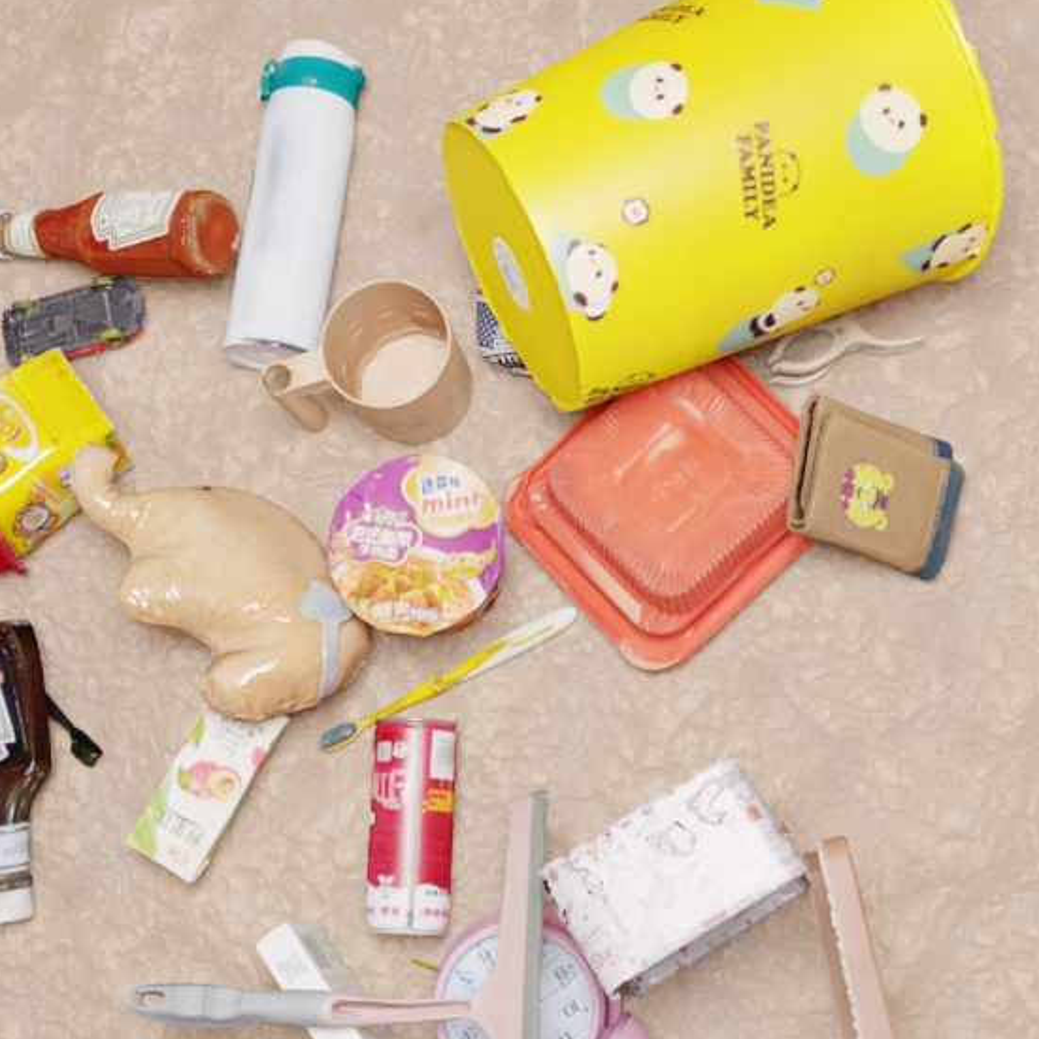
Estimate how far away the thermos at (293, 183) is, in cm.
117.8
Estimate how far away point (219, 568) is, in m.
1.069
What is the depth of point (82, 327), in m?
1.194
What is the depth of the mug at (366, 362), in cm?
112.1
